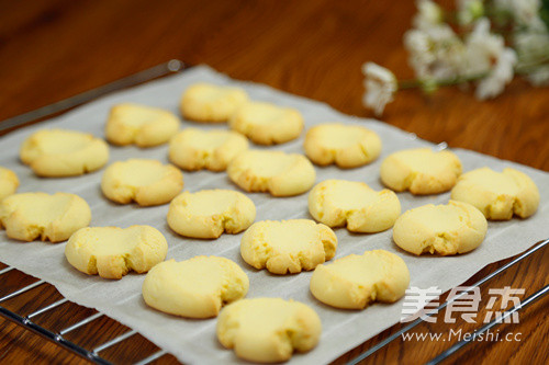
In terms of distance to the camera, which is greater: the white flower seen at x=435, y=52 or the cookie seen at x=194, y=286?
the white flower
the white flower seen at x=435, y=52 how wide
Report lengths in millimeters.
35 mm
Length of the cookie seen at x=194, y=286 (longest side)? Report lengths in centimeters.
4.2 cm
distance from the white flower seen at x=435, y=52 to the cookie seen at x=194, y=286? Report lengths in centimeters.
23.7 cm
